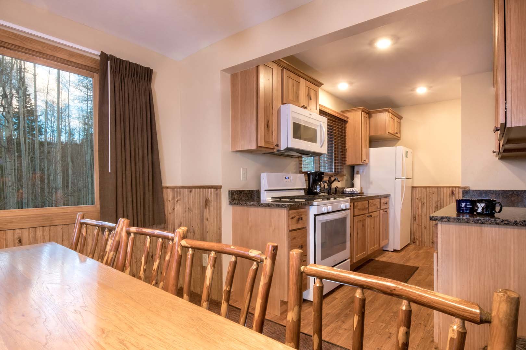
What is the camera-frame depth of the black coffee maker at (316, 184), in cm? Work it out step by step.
Opposite edges: (315, 171), (315, 195)
Real size across the view ≈ 29.1 cm
Size in pixels = 195 - 171 = 24 px
Focal length ≈ 290 px
Distance = focal length · real size / size in pixels = 290 · 29.1 / 24 = 351.6 cm
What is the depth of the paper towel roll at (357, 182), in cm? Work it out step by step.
Opposite edges: (357, 173), (358, 191)
Real size across the view ≈ 28.9 cm
Size in pixels = √((358 - 357)² + (191 - 173)²) = 18 px
Distance = focal length · real size / size in pixels = 290 · 28.9 / 18 = 465.6 cm
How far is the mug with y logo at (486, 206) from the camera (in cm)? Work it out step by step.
Opposite edges: (473, 207), (502, 207)
Real size across the view ≈ 17.3 cm
Size in pixels = 502 - 473 = 29 px
Distance = focal length · real size / size in pixels = 290 · 17.3 / 29 = 173.0 cm
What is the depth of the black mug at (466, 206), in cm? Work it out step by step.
Opposite edges: (456, 206), (474, 206)
Real size across the view ≈ 11.6 cm
Size in pixels = 474 - 456 = 18 px
Distance = focal length · real size / size in pixels = 290 · 11.6 / 18 = 186.9 cm
